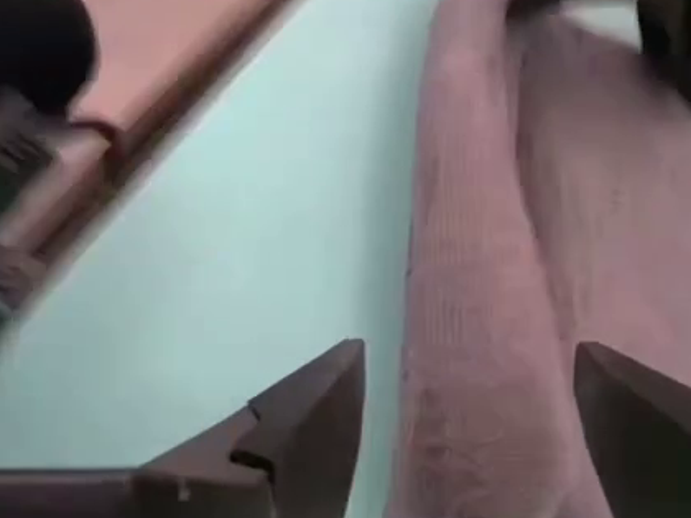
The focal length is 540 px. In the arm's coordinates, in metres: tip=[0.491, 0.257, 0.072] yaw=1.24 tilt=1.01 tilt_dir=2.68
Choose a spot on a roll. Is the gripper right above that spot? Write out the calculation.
Roll: pixel (466, 420)
Where the gripper would land: (420, 434)
Gap right in the image ≈ 0.013 m
Gap up in the image ≈ 0.003 m
Image right, in the arm's axes = (cos(yaw), sin(yaw)) = (cos(1.24), sin(1.24)) = (0.325, 0.946)
Image up, in the arm's axes = (-sin(yaw), cos(yaw)) = (-0.946, 0.325)
Move = gap right · image right + gap up · image up = 0.013 · (0.325, 0.946) + 0.003 · (-0.946, 0.325) = (0.001, 0.013) m
Target = tip + move = (0.491, 0.257) + (0.001, 0.013) = (0.492, 0.270) m
Distance to move = √(0.001² + 0.013²) = 0.013 m
Lined up (within 0.02 m)? 0.013 < 0.02, so yes
